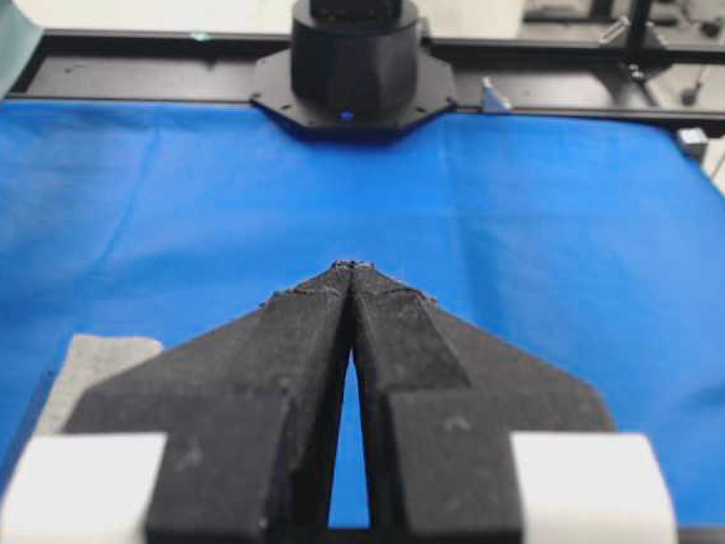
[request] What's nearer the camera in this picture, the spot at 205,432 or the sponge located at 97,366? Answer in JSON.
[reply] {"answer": "spot at 205,432"}
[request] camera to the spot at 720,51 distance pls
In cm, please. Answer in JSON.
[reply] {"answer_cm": 94.2}
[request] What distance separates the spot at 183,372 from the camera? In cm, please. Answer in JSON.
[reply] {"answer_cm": 10.0}
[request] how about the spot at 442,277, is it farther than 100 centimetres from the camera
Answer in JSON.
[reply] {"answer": false}
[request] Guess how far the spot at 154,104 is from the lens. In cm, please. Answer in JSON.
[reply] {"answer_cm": 80.3}
